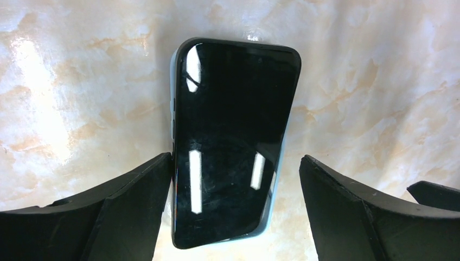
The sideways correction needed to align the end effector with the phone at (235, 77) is 1 mm to the right.
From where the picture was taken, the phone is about 123 mm away.
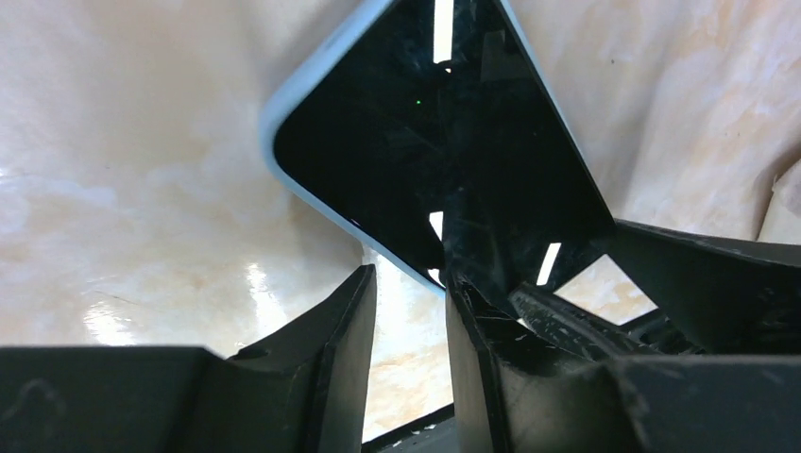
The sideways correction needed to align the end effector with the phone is 3 mm to the right.
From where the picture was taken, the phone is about 124 mm away.
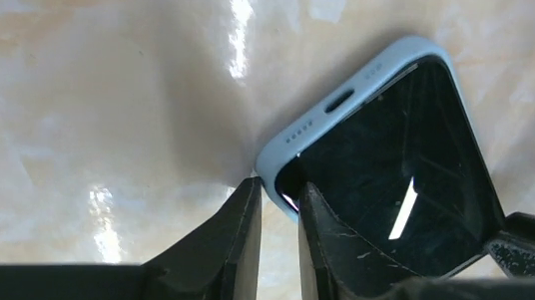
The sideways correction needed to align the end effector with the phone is 37 mm to the right.
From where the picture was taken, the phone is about 156 mm away.
